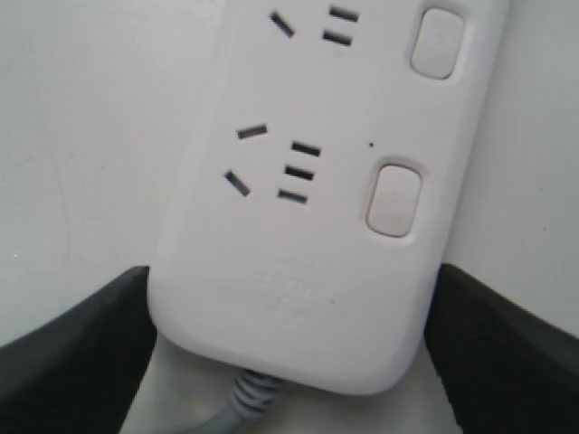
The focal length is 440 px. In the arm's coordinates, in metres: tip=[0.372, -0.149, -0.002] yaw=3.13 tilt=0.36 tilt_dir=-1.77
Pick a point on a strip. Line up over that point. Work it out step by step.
Strip: pixel (307, 272)
Spot straight below the gripper: (294, 315)
Gap right in the picture ~ 0.003 m
Gap up in the picture ~ 0.013 m
Picture right, in the arm's axes = (cos(yaw), sin(yaw)) = (cos(3.13), sin(3.13)) = (-1.000, 0.012)
Picture up, in the arm's axes = (-sin(yaw), cos(yaw)) = (-0.012, -1.000)
Move = gap right * picture right + gap up * picture up = 0.003 * (-1.000, 0.012) + 0.013 * (-0.012, -1.000) = (-0.003, -0.013) m
New position = tip + move = (0.372, -0.149) + (-0.003, -0.013) = (0.369, -0.162) m
Distance to move = sqrt((-0.003)**2 + (-0.013)**2) = 0.013 m
Lined up before moving (within 0.02 m)? 0.013 < 0.02, so yes
